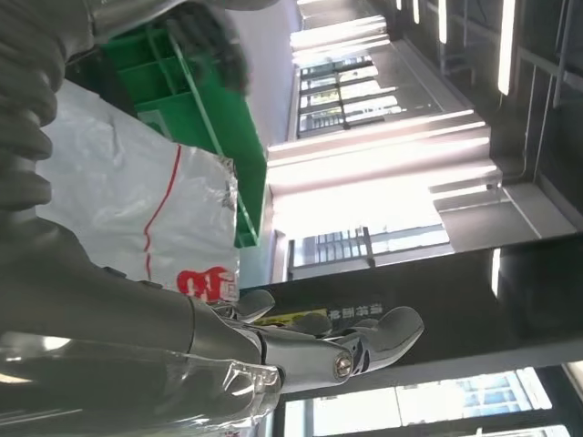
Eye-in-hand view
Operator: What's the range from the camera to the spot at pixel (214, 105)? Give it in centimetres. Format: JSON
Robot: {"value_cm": 83.3}
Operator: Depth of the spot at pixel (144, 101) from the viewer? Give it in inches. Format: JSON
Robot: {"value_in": 23.0}
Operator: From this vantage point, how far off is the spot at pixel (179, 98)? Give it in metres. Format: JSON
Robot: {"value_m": 0.581}
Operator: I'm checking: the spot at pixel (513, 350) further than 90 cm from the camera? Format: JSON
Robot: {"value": false}
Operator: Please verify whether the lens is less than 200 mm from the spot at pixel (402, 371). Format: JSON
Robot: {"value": false}
